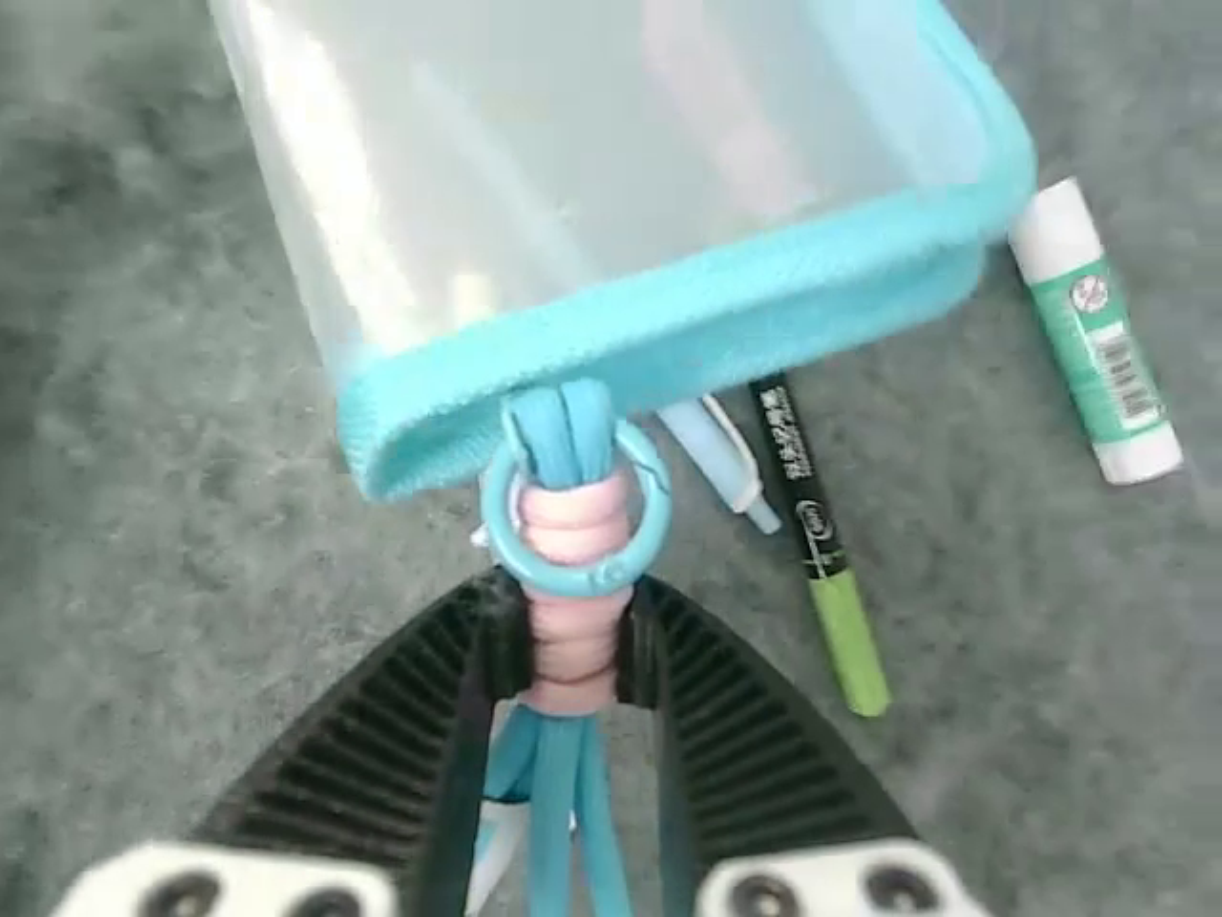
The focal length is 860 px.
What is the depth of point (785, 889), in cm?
7.5
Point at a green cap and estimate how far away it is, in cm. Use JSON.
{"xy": [852, 646], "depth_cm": 23.0}
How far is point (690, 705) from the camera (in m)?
0.104
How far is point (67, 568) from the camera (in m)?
0.211
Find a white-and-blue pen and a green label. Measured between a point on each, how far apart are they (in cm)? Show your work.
White-and-blue pen: at (716, 461), depth: about 22.3 cm
Green label: at (1093, 333), depth: about 23.6 cm
Offset across the image: about 10.9 cm
Depth offset = 23.6 - 22.3 = 1.3 cm
Distance = sqrt(offset across the image^2 + depth offset^2) = sqrt(10.9^2 + 1.3^2) = 11.0 cm
